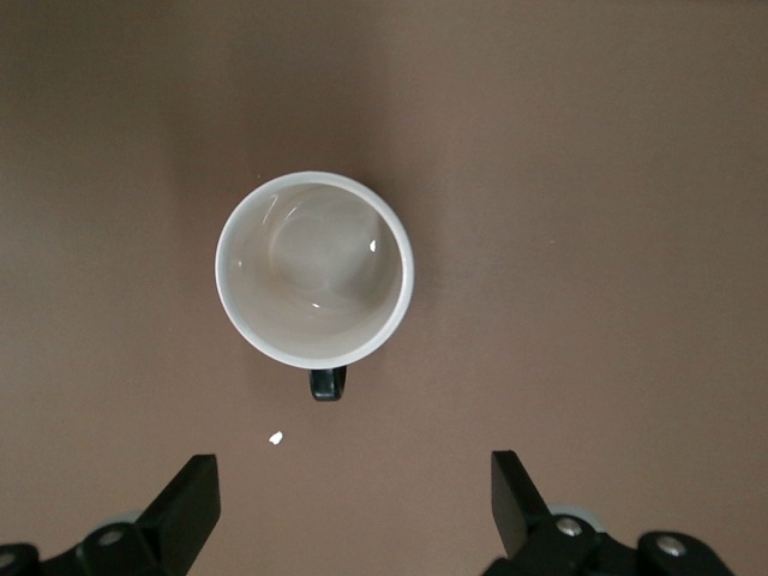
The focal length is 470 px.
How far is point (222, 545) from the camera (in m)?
0.349
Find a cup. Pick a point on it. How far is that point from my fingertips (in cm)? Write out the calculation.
Where the fingertips would meet: at (356, 458), depth ≈ 16.4 cm
Cup: at (316, 255), depth ≈ 30.7 cm
Ahead = object depth − fingertip depth = 30.7 − 16.4 = 14.3 cm
Right of the fingertips ≈ -3.6 cm
Down from the fingertips ≈ -8.3 cm
Straight-line distance = √(ahead² + right² + down²) = √(14.3² + (-3.6)² + (-8.3)²) = 16.9 cm
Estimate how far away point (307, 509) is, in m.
0.344
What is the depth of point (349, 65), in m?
0.285
